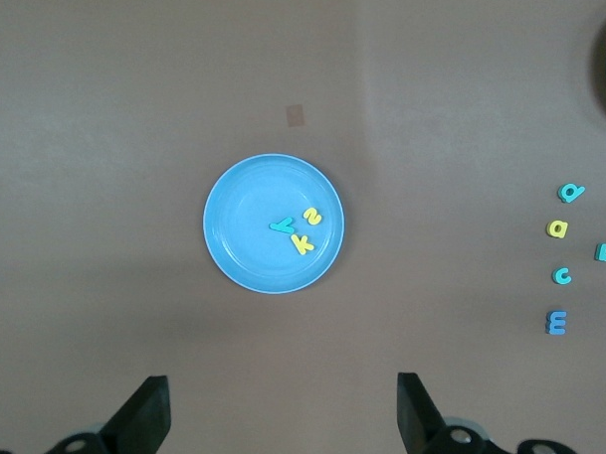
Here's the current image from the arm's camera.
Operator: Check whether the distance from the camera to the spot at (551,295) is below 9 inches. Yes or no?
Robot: no
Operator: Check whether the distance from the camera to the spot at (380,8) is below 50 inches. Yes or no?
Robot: yes
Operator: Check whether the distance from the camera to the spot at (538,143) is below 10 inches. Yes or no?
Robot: no
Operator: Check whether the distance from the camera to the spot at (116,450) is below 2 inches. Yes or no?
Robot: no
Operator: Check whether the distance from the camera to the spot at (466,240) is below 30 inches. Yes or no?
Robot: yes
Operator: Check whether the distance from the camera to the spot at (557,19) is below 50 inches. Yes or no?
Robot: yes
